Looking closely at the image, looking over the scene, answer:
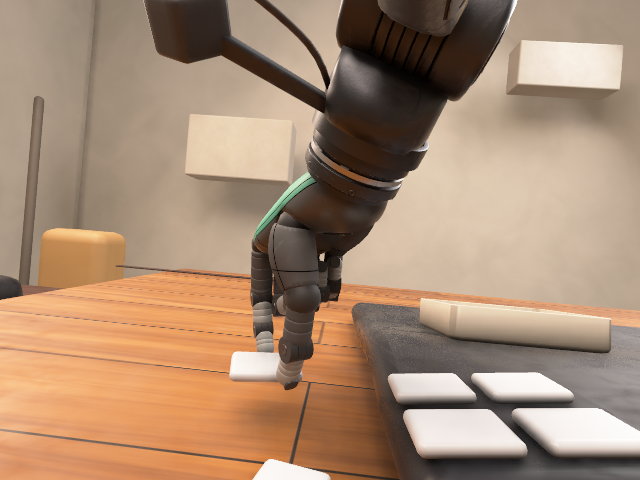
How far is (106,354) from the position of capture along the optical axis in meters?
0.373

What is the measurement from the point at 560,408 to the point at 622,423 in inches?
1.03

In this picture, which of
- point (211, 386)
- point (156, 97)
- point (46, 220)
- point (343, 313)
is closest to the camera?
point (211, 386)

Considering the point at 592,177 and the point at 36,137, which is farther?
the point at 592,177

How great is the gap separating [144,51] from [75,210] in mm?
1216

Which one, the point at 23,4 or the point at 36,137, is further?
the point at 23,4

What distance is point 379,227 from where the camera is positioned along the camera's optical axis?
2.431 m

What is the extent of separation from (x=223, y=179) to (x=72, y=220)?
1.238 meters

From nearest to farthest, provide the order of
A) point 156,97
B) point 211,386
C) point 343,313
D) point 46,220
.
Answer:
point 211,386 < point 343,313 < point 46,220 < point 156,97

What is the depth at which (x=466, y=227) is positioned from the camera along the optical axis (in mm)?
2394

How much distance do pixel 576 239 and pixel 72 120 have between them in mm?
3434

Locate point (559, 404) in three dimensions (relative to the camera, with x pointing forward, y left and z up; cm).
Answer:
(22.1, -14.6, -10.1)

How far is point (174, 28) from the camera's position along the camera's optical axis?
0.134 m

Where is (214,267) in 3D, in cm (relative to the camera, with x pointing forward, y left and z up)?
(250.2, 72.9, -19.0)

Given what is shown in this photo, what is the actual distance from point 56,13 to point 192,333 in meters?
2.760

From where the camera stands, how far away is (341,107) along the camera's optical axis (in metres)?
0.170

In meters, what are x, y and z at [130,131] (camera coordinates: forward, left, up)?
(2.543, 1.331, 0.762)

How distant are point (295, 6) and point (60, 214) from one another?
83.26 inches

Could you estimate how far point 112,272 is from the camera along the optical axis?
1.513 metres

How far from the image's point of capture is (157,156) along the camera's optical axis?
2.530m

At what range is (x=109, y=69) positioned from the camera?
2.555m

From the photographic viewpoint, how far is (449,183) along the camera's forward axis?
2402 mm

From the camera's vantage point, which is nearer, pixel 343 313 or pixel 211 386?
pixel 211 386
